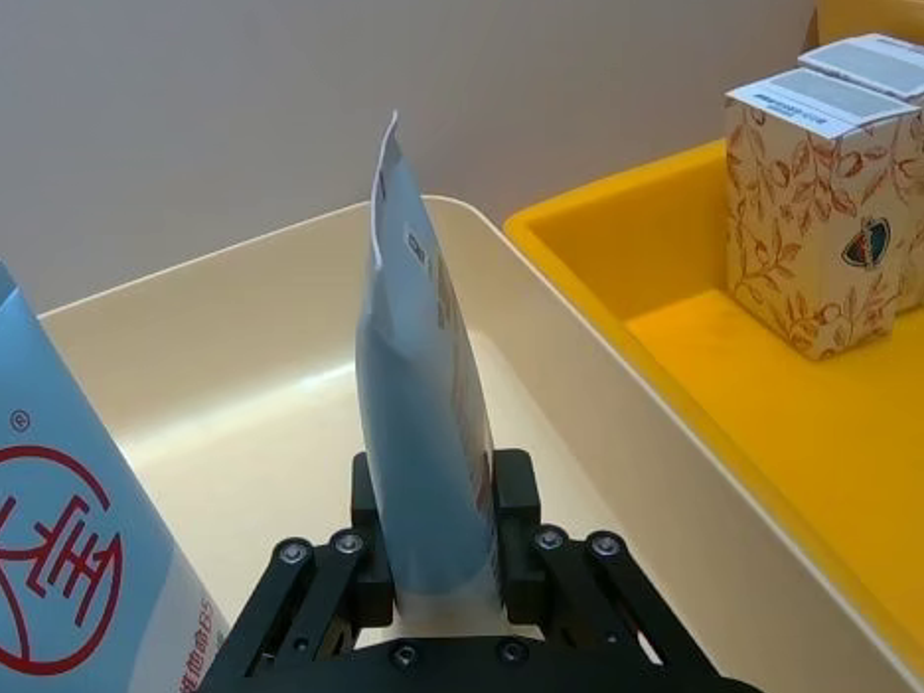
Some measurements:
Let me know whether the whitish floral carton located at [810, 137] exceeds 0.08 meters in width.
no

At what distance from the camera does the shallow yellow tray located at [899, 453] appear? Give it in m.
~0.271 meters

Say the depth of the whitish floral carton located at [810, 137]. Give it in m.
~0.268 meters

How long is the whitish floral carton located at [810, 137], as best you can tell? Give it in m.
~0.106 meters

